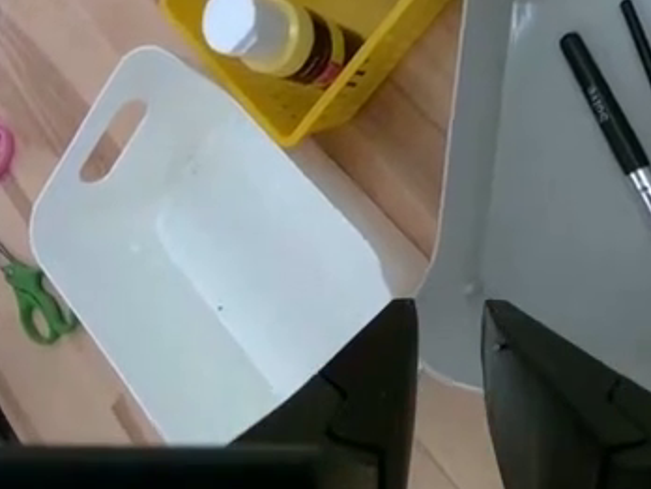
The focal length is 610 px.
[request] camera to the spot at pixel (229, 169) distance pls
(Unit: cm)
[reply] 37.3
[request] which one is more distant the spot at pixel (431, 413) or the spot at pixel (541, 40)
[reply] spot at pixel (431, 413)
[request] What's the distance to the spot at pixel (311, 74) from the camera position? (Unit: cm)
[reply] 27.8
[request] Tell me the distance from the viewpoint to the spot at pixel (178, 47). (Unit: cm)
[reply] 39.0
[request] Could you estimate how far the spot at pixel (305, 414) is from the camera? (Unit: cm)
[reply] 6.6
